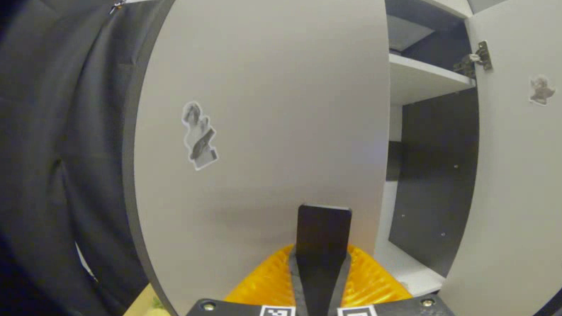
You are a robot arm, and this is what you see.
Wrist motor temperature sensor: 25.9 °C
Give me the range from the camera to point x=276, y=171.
6.8 inches
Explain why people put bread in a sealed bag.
A sealed bag keeps bread from drying out too quickly.
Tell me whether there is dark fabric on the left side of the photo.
Yes, there is.
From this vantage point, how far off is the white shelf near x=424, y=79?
11.2 inches
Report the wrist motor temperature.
25.9 °C
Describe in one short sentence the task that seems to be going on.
The gripper seems to be opening or closing a cabinet door.
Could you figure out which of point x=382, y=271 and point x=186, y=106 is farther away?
Point x=186, y=106
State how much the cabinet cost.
Can't tell from the photo.
